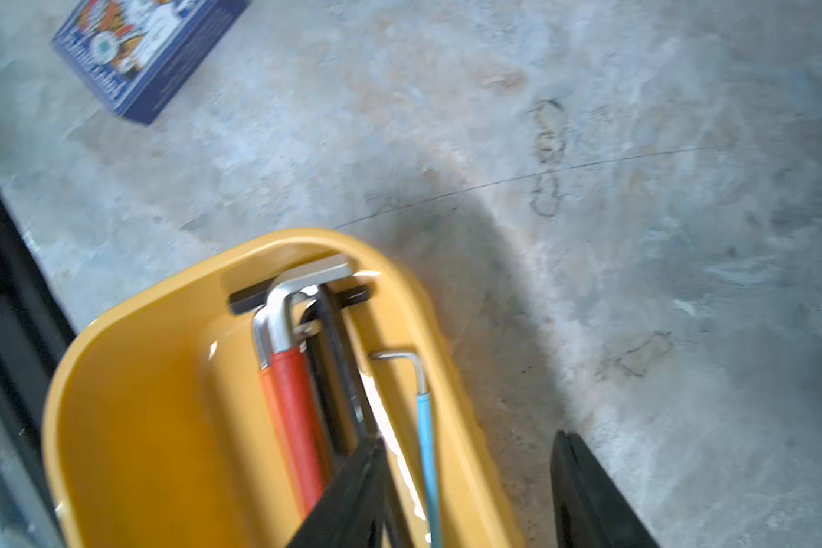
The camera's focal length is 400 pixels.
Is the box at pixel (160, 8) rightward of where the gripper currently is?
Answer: No.
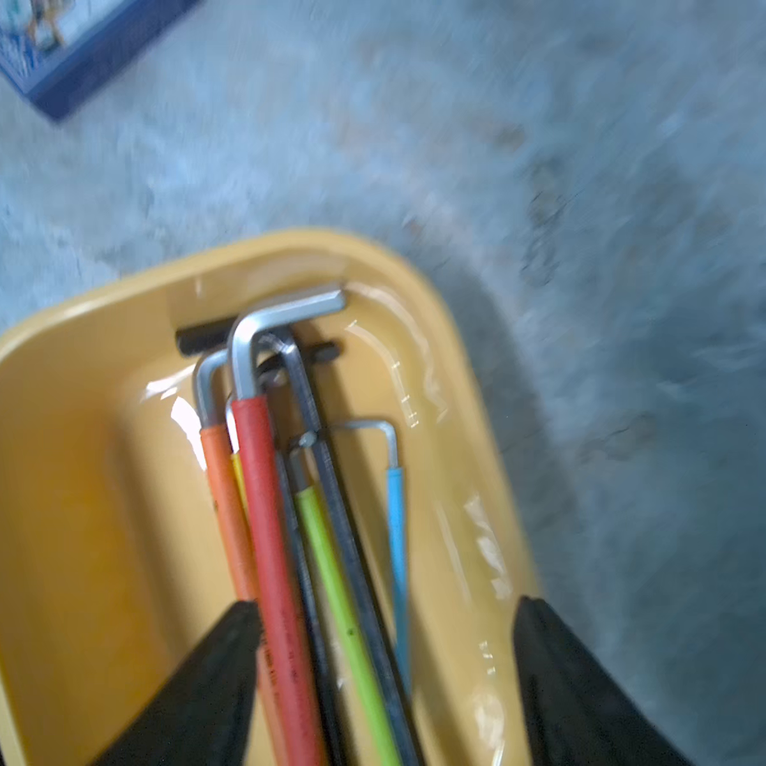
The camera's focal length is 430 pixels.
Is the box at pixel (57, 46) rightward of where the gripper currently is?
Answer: No.
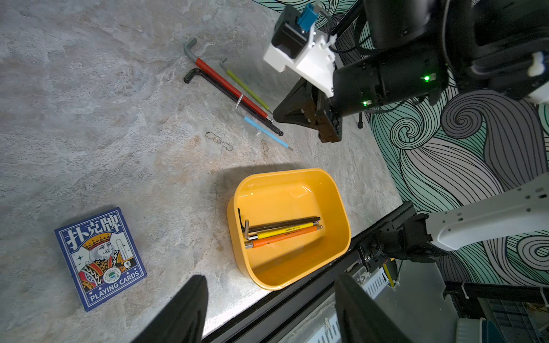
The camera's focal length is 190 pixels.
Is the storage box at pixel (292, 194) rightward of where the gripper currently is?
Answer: Yes.
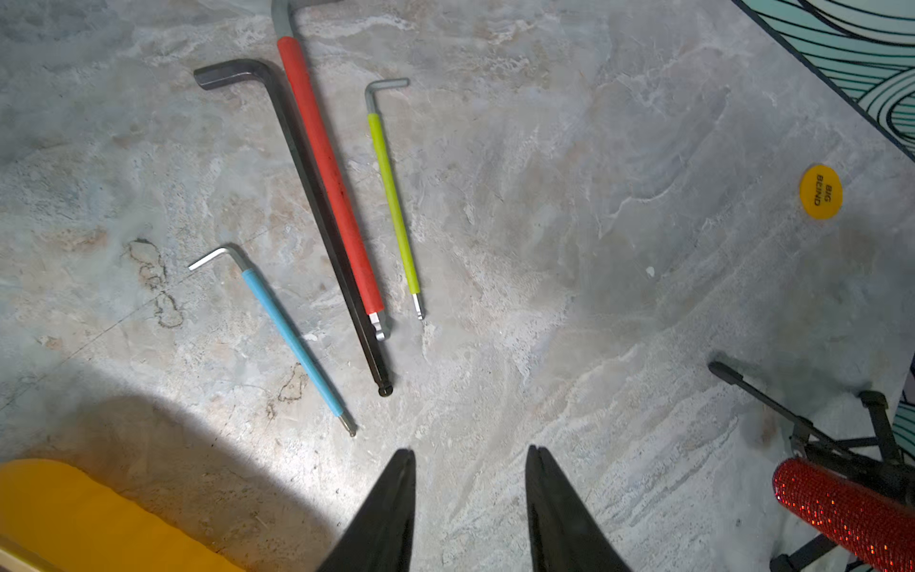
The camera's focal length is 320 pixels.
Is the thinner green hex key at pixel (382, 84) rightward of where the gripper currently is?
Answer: No.
